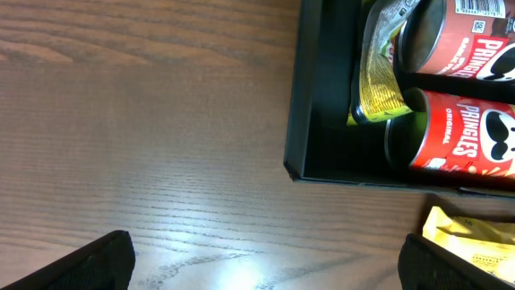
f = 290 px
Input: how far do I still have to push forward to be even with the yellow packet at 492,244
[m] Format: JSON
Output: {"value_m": 0.120}
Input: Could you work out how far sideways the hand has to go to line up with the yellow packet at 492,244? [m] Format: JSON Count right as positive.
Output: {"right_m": 0.202}
